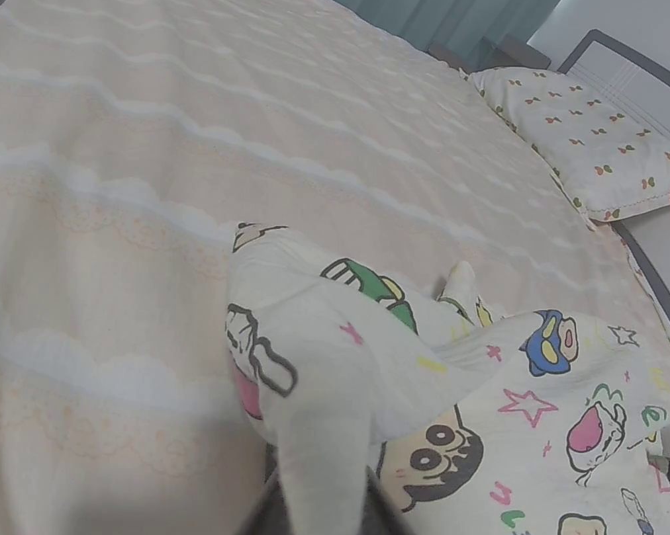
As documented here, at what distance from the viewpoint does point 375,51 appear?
0.604 meters

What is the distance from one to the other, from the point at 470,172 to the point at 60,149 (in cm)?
37.9

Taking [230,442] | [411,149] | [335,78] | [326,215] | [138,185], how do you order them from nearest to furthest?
[230,442] → [138,185] → [326,215] → [411,149] → [335,78]

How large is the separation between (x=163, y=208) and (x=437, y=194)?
0.730 ft

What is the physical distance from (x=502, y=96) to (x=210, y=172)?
3.271 feet

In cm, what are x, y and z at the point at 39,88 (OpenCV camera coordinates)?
(-17.2, -10.8, 14.8)

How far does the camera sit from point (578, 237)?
0.449 m

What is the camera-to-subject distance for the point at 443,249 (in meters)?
0.232

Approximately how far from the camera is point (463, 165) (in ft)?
1.244

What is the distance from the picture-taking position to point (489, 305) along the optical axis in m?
0.219

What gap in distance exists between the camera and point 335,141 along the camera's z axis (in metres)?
0.258

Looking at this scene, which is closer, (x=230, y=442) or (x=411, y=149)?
(x=230, y=442)

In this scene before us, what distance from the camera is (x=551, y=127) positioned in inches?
29.17

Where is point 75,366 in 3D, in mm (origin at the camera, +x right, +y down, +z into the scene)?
(-80, 30, 87)

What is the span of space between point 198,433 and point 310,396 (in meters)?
0.047

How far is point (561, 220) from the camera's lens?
46.5 cm

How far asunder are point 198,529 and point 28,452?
53 millimetres

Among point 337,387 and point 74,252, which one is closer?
point 337,387

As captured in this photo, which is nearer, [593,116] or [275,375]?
[275,375]

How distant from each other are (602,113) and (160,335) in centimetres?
114.6

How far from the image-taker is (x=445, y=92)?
2.145 feet

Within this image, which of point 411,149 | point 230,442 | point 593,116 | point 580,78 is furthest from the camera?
point 580,78

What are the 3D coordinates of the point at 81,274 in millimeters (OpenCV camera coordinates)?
(-90, 2, 105)
